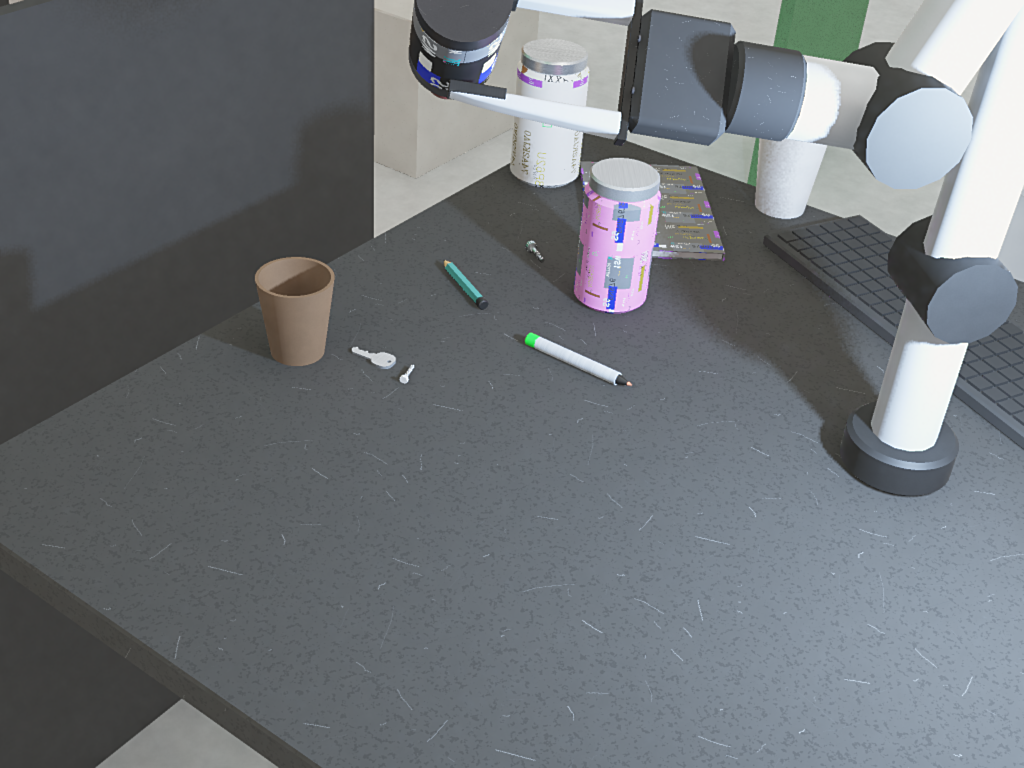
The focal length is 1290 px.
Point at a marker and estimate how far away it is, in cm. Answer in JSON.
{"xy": [576, 360], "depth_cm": 116.6}
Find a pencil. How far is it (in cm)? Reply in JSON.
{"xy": [466, 285], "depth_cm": 125.8}
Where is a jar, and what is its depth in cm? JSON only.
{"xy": [542, 143], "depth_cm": 142.1}
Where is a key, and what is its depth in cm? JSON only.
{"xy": [376, 358], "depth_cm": 115.9}
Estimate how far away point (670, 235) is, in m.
1.37
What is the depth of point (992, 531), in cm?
102.6
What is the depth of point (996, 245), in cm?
94.3
